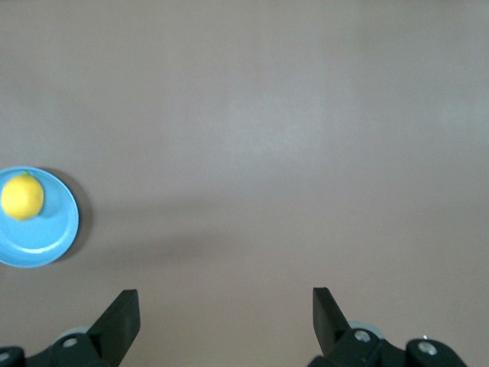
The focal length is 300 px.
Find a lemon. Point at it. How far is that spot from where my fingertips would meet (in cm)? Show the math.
Where the fingertips would meet: pixel (226, 292), depth: about 16.4 cm
Lemon: pixel (23, 193), depth: about 53.9 cm
Forward = object depth - fingertip depth = 53.9 - 16.4 = 37.5 cm
Right of the fingertips: about -40.0 cm
Down from the fingertips: about -4.4 cm
Straight-line distance = sqrt(forward^2 + right^2 + down^2) = sqrt(37.5^2 + (-40.0)^2 + (-4.4)^2) = 55.0 cm
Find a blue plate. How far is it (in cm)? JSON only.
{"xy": [33, 242], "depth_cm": 59.4}
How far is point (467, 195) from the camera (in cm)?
66.4
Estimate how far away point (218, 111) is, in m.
0.608
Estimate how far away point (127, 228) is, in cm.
61.5
